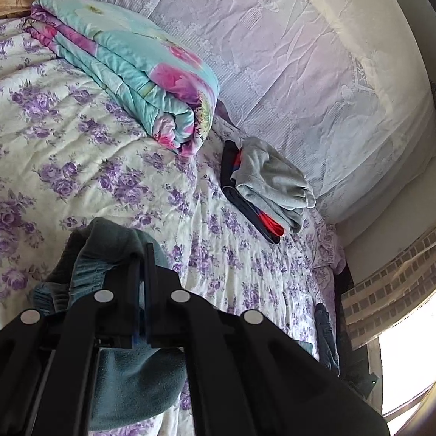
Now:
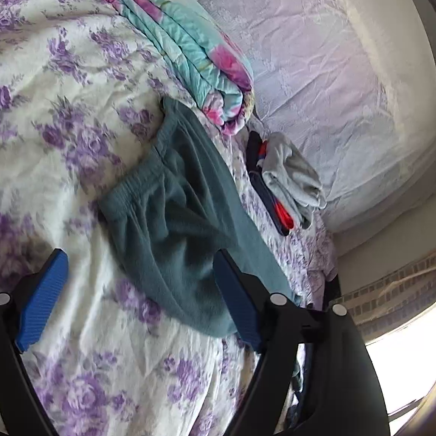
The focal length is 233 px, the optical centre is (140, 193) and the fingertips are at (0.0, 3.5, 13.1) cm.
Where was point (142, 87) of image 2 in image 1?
[69, 137]
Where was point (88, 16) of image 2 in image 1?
[7, 77]
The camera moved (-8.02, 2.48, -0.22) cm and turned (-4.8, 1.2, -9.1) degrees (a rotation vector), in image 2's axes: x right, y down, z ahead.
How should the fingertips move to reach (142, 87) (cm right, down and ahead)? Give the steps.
Match in image 1: (69, 137)
Lens distortion: small
Without the rotation = (69, 137) rotated by (4.8, -1.2, 9.1) degrees = (73, 104)
Parallax in x = 73 − 142 = -69 px
Pixels from centre = 73 − 140 = -67 px
Depth = (focal length × move right − pixels from centre × move ahead) / parallax = (233 × (-8.02) − (-67) × (-0.22)) / (-69) = (-1868.66 − 14.74) / (-69) = -1883.4 / (-69) = 27.3 cm
Right of the camera ≈ 0.3 cm
Down from the camera ≈ -13.3 cm
From the fingertips = (right, down, depth) − fingertips = (0.3, -13.3, 27.3) − (0.0, 3.5, 13.1) = (0.3, -16.8, 14.2) cm
If I closed now, would that point be between the fingertips? no
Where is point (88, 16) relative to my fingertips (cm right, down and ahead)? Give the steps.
Match in image 1: (7, 77)
Lens distortion: too large to triangulate
Estimated depth ≈ 21.3 cm
Right of the camera ≈ -6.2 cm
Down from the camera ≈ -21.2 cm
From the fingertips = (right, down, depth) − fingertips = (-6.2, -21.2, 21.3) − (0.0, 3.5, 13.1) = (-6.2, -24.7, 8.2) cm
If I closed now, would that point be between the fingertips? no
